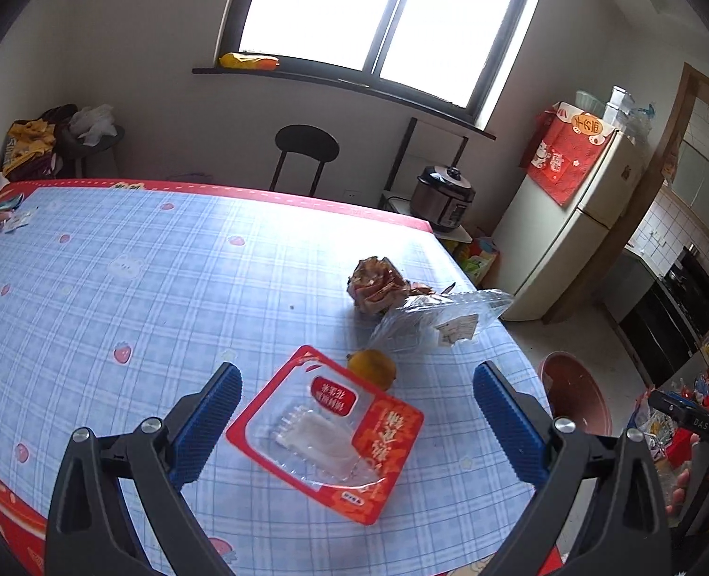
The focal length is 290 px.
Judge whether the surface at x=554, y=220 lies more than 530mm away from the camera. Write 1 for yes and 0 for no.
1
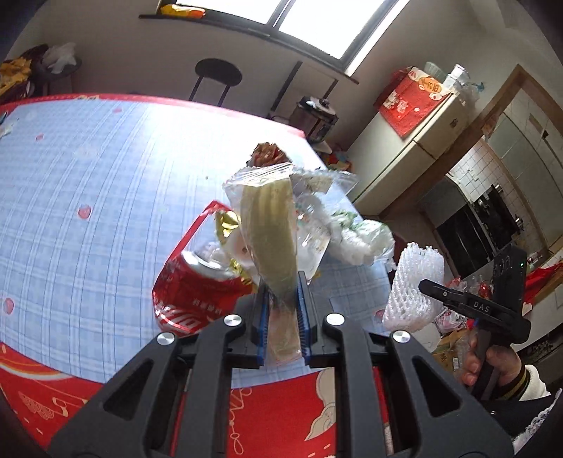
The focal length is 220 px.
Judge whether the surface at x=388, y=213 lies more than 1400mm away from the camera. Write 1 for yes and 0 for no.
1
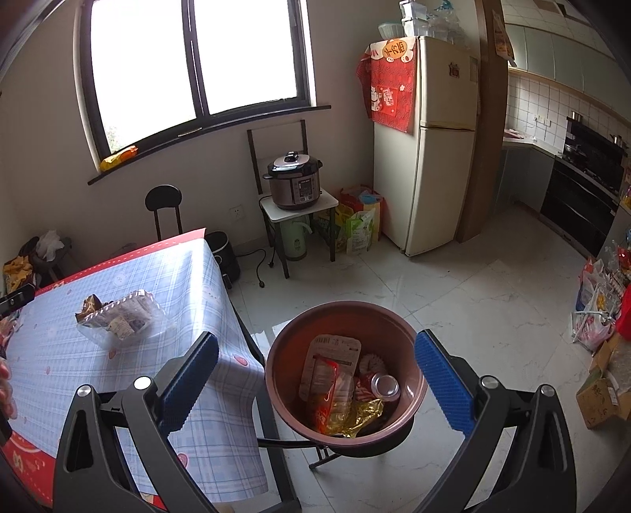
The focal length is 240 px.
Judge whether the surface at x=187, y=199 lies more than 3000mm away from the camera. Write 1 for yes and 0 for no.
0
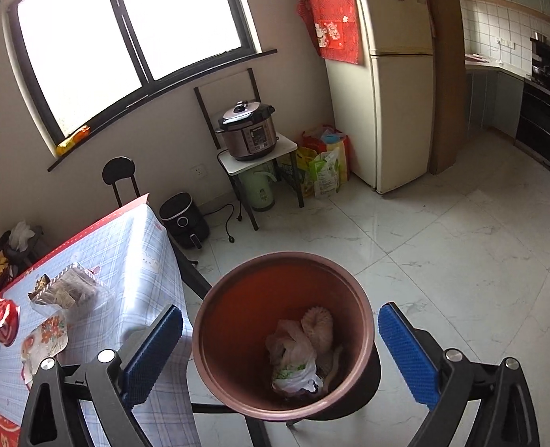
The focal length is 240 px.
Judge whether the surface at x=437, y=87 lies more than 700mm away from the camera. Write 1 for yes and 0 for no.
1
